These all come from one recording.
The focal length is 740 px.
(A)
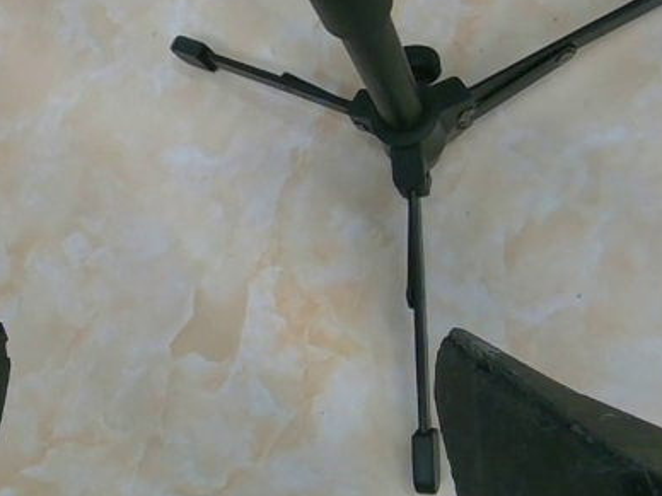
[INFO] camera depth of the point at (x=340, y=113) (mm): 311
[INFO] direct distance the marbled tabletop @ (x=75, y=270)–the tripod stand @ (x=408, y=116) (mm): 173
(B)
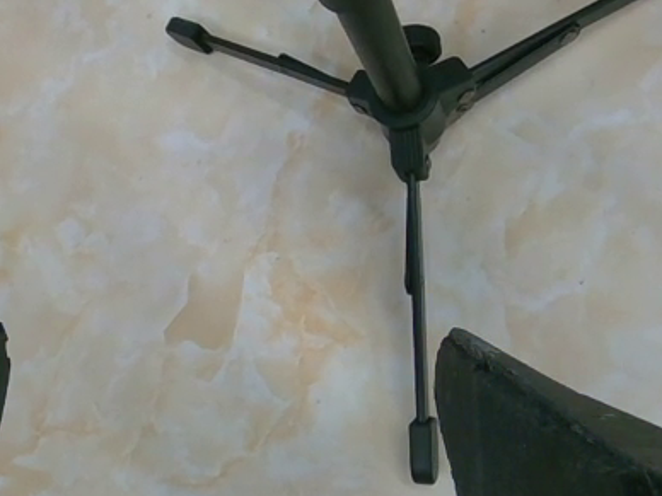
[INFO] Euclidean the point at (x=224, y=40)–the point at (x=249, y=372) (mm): 146
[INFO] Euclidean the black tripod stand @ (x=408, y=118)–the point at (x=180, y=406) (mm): 145
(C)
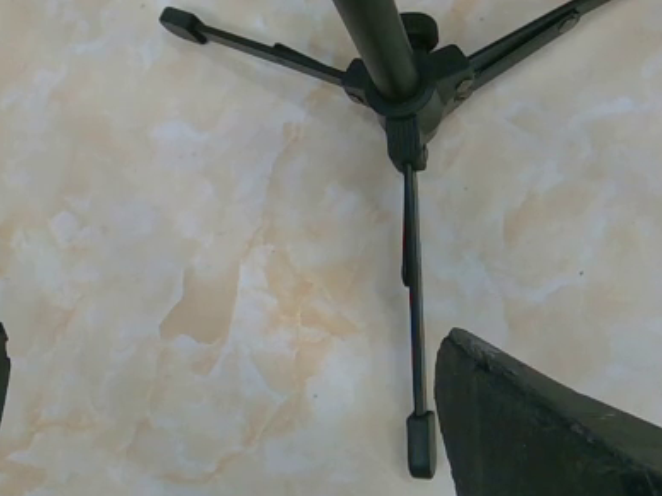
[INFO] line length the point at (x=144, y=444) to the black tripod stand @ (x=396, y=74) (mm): 174
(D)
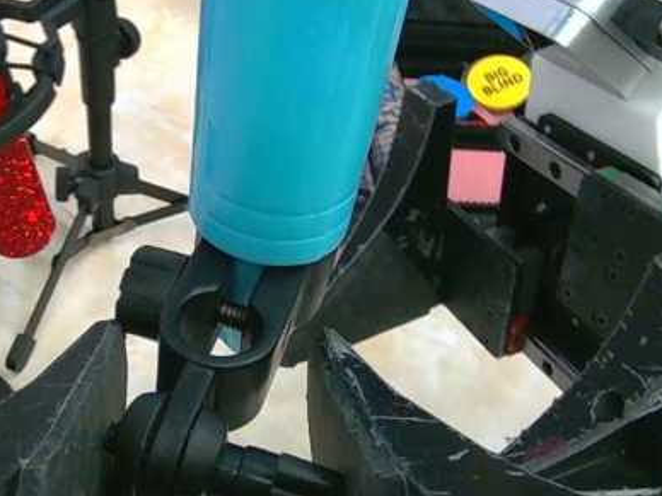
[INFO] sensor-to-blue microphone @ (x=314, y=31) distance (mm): 109
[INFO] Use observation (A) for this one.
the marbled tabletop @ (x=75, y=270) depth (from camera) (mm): 328
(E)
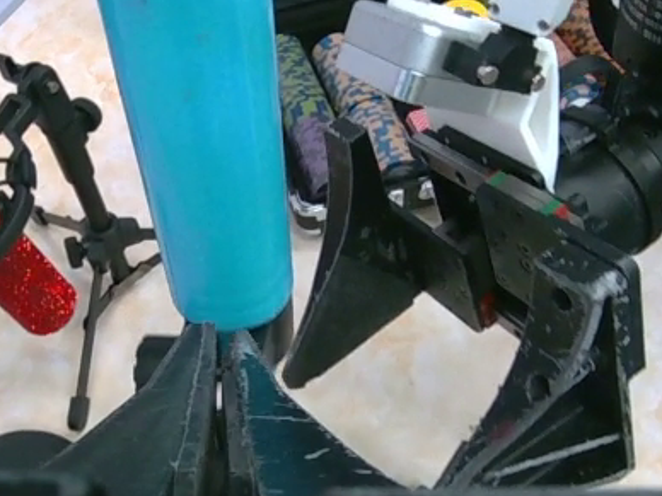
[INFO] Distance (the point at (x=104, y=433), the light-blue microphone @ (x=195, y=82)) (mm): 66
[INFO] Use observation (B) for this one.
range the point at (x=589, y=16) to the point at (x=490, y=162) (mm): 58
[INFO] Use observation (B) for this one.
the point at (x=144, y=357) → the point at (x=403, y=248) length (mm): 116
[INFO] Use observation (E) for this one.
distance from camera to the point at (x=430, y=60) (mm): 221
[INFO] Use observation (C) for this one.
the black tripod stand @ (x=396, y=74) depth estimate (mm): 224
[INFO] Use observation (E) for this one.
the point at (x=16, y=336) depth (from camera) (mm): 498
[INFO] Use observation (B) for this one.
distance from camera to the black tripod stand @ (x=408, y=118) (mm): 246
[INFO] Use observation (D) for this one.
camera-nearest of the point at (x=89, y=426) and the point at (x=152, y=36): point at (x=89, y=426)
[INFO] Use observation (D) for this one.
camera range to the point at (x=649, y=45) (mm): 202
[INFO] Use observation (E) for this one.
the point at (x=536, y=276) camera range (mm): 227
